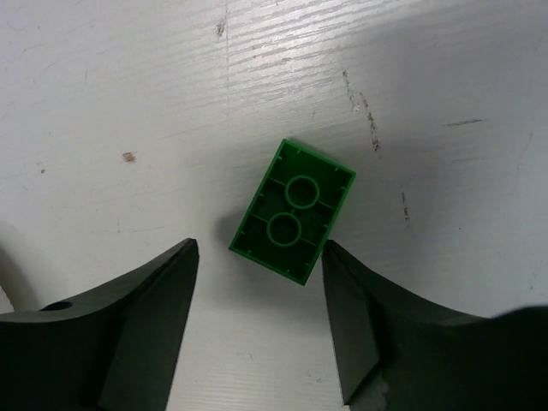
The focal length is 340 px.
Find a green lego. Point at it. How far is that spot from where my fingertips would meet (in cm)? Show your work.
Where the fingertips would meet: at (260, 247), depth ≈ 14.9 cm
Green lego: at (282, 233), depth ≈ 13.0 cm
Ahead = object depth - fingertip depth = 13.0 - 14.9 = -1.9 cm
Right of the fingertips ≈ 1.0 cm
Down from the fingertips ≈ -0.8 cm
Total distance = √(ahead² + right² + down²) = √((-1.9)² + 1.0² + (-0.8)²) = 2.3 cm
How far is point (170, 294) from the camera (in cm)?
11.5
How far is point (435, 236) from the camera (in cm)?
14.0
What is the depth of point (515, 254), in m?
0.14
